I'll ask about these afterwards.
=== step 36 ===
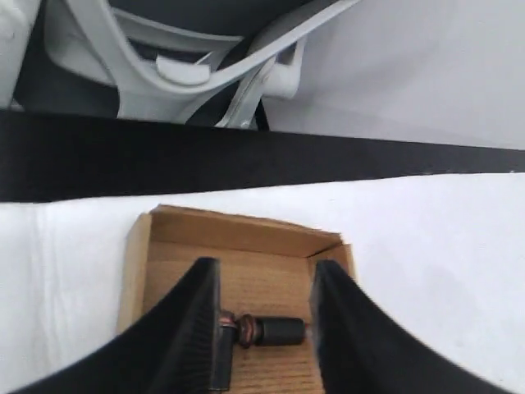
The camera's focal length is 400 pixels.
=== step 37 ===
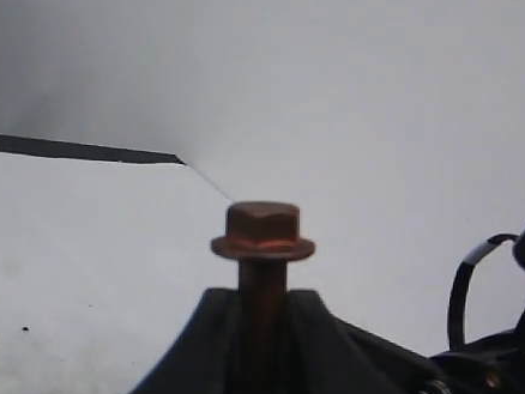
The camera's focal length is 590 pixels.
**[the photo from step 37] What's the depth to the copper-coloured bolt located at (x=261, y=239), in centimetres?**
11.1 cm

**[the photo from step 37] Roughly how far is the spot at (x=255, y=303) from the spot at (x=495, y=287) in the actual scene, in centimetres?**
63.2 cm

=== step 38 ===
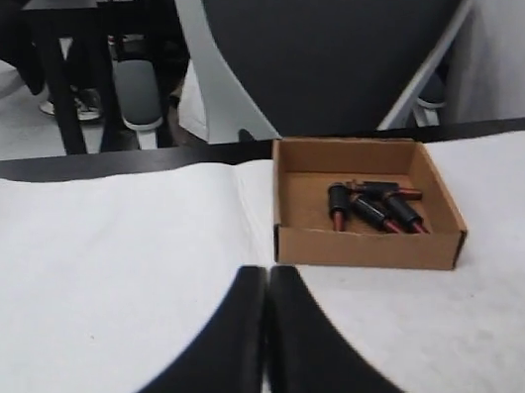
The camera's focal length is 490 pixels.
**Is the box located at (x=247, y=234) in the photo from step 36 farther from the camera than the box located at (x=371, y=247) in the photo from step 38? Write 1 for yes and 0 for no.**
0

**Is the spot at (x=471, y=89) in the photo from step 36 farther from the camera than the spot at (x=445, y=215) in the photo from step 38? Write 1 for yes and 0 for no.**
1

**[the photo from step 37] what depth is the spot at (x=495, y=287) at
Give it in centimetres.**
68.2 cm

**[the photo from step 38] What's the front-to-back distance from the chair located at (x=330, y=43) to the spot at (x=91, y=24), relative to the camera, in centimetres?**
44.4 cm

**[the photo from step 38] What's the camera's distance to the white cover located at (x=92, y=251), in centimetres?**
42.9 cm

